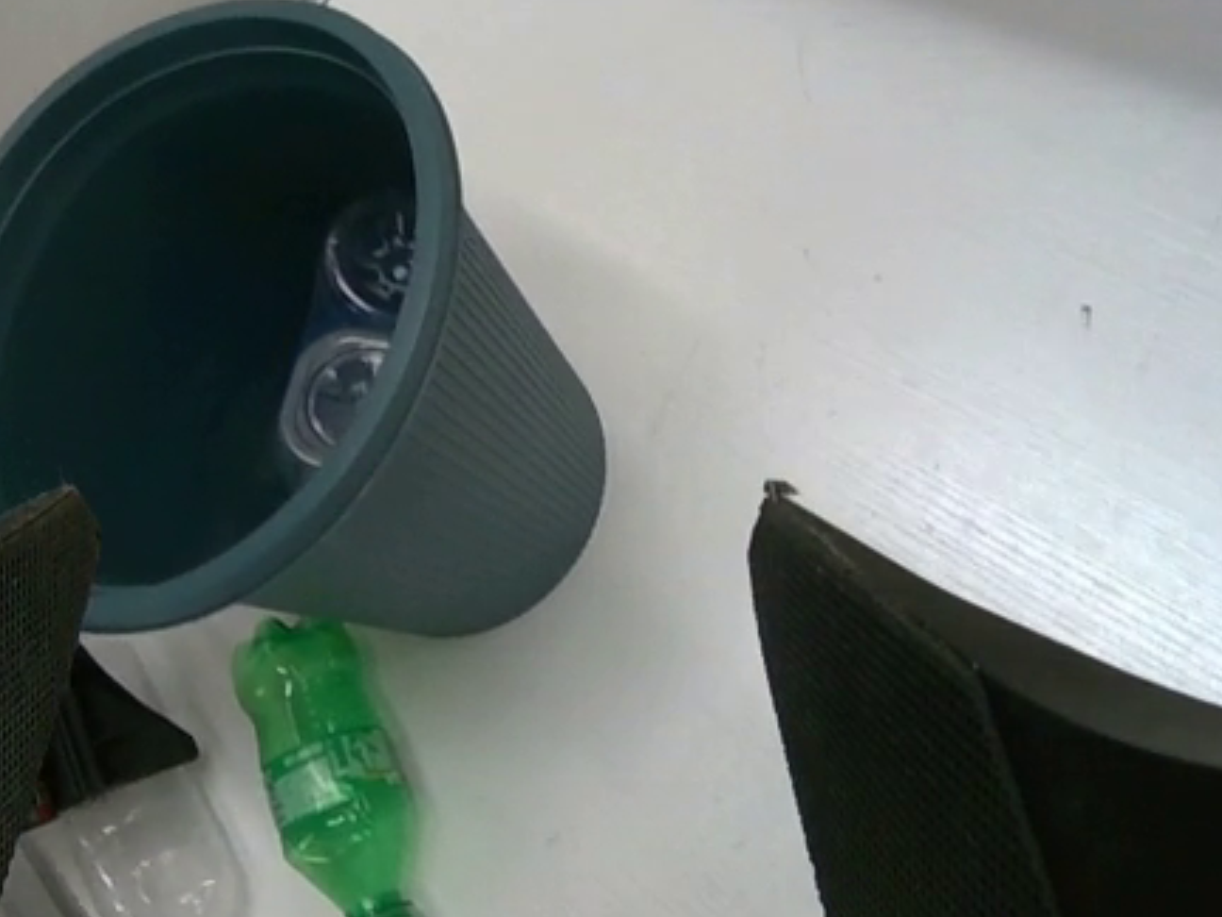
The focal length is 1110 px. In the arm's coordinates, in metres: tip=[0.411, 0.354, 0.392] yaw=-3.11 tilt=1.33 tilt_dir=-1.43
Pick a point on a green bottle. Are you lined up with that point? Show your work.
Green bottle: pixel (340, 799)
Going straight down, the gripper lands at: (835, 764)
Offset right in the image ≈ -0.205 m
Offset up in the image ≈ -0.012 m
Image right, in the arm's axes = (cos(yaw), sin(yaw)) = (cos(-3.11), sin(-3.11)) = (-1.000, -0.032)
Image up, in the arm's axes = (-sin(yaw), cos(yaw)) = (0.032, -1.000)
Move = offset right × image right + offset up × image up = -0.205 × (-1.000, -0.032) + (-0.012) × (0.032, -1.000) = (0.205, 0.019) m
Target = tip + move = (0.411, 0.354) + (0.205, 0.019) = (0.616, 0.373) m
Length of the move = √(0.205² + 0.019²) = 0.206 m
Lined up (within 0.02 m)? 0.206 ≥ 0.02, so no
